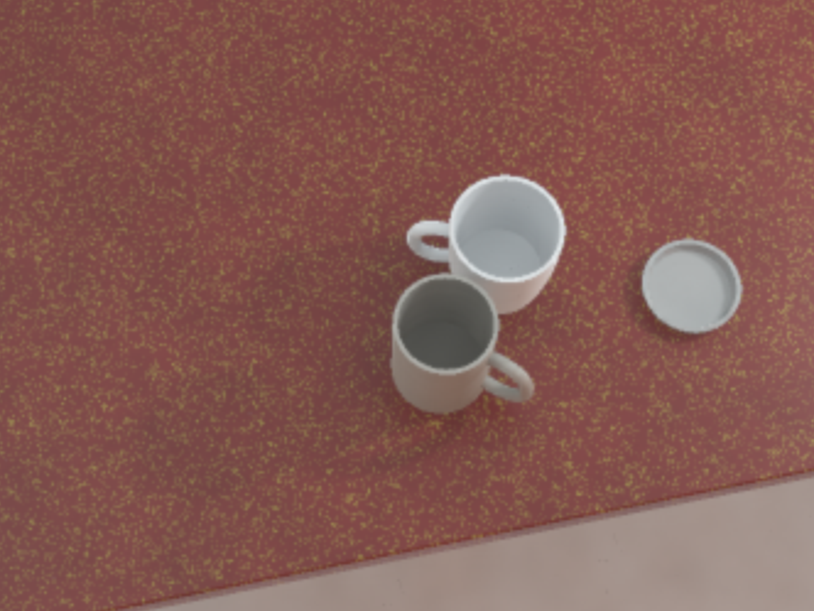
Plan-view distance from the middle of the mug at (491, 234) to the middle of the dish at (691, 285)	14.6 cm
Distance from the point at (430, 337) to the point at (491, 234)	9.5 cm
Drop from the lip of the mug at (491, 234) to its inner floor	8.0 cm
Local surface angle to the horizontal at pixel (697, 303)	0 deg
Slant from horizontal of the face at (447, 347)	0 deg
